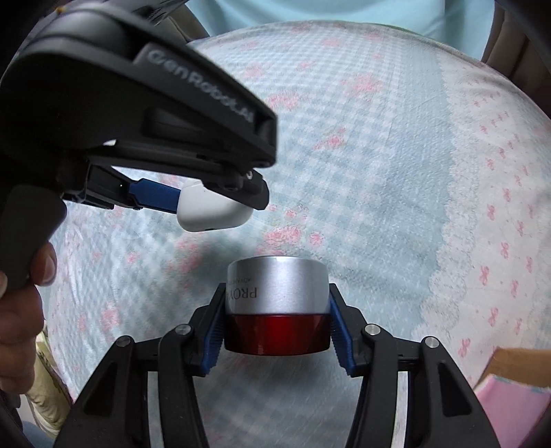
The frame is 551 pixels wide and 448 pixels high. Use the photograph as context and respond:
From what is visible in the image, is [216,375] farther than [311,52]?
No

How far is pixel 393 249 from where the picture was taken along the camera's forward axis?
0.134 metres

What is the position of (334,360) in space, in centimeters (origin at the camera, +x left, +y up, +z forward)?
(-4.2, -8.8, 12.5)

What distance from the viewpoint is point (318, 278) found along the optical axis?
94mm

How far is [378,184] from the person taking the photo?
15.1 cm

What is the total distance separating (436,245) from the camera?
0.407ft

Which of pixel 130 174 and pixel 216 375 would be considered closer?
pixel 216 375

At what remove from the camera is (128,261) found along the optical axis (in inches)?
7.90

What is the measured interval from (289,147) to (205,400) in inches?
9.51

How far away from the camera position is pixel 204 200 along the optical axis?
0.116 meters

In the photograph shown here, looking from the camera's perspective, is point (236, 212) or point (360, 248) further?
point (360, 248)

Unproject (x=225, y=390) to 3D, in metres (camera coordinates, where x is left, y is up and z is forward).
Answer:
(0.040, -0.129, 0.135)

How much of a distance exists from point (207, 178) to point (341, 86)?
0.217 meters

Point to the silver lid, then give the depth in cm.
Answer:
[276,310], 8.2 cm

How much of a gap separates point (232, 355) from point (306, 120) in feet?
0.728

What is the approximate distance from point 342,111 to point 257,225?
0.143 m

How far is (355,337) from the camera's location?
70 mm

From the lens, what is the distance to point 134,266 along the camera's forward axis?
0.196 meters
